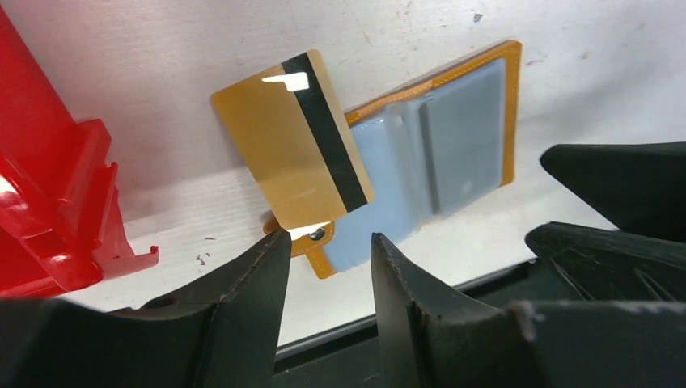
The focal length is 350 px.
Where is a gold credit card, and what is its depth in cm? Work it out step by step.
Position in the image: (279, 111)
Opposite edges: (262, 71), (330, 220)
Size in pixels = sqrt((330 - 262)^2 + (220 - 71)^2) = 164 px
True size: about 8.5 cm
Depth = focal length * true size / size in pixels = 350 * 8.5 / 164 = 18.1 cm
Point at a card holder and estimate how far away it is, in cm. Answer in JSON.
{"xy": [434, 131], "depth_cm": 20.6}
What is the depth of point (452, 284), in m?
0.315
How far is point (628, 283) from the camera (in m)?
0.130
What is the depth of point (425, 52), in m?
0.182
